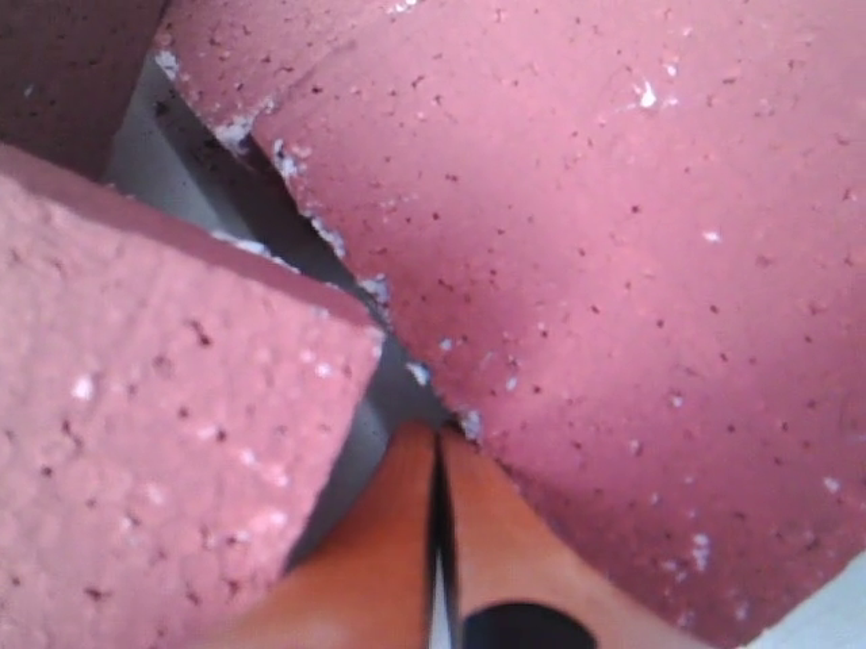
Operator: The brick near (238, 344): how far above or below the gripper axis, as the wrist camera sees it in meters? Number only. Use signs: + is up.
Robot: 0.043
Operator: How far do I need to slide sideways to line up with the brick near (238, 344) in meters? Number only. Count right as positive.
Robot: -0.021
